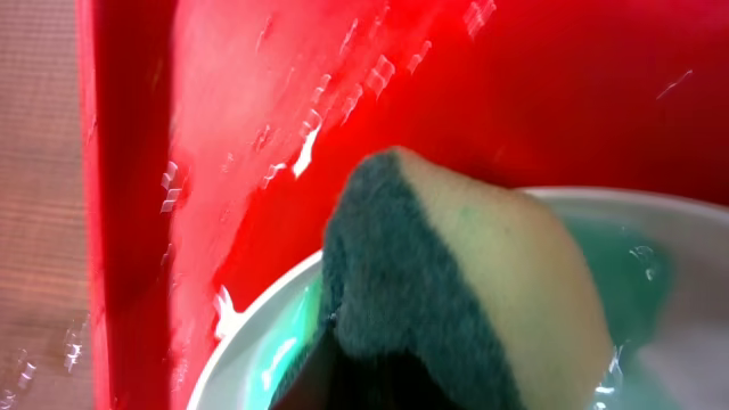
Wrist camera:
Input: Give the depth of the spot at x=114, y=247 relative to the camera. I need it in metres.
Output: That's 0.102 m.
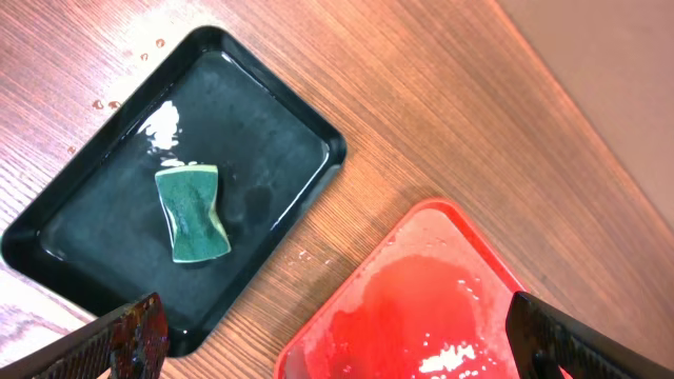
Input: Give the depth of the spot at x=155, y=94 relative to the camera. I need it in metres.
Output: That's 0.327 m.
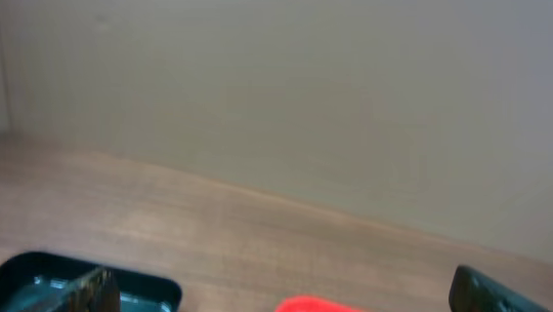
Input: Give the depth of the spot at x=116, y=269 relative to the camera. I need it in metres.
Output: That's 0.361 m.
